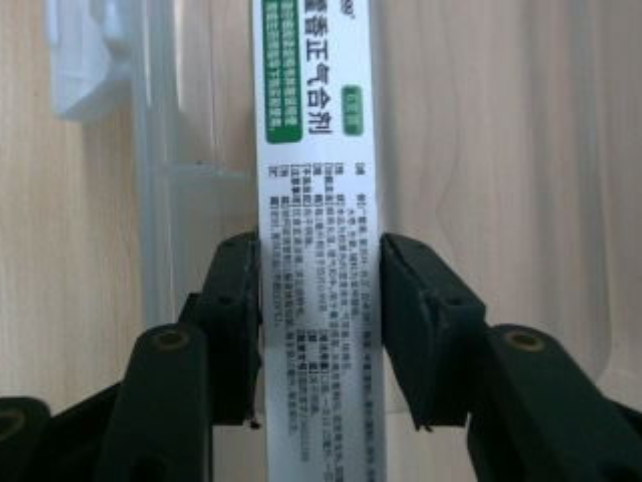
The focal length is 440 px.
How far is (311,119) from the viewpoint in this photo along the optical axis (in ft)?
0.282

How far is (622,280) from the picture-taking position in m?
0.212

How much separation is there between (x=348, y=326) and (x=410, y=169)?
123 mm

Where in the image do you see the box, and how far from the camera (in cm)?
(317, 201), 8.9 cm

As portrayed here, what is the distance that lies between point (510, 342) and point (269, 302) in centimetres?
4.5

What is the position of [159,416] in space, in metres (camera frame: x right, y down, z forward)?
(-0.020, 0.022, 0.052)

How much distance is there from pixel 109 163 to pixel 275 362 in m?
0.137

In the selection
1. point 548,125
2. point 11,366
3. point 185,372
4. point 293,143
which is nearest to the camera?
point 185,372

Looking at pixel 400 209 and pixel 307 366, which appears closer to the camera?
pixel 307 366

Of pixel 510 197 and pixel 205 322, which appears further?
pixel 510 197

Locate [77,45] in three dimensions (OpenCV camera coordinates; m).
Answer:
(-0.076, -0.061, 0.129)

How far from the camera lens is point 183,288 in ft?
0.608

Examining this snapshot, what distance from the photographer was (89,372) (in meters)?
0.179

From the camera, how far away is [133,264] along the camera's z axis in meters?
0.183

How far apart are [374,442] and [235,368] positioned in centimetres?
3.8

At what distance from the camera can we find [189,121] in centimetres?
18.8

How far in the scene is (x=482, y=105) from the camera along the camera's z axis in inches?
8.08

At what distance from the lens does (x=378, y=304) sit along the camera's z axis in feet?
0.305
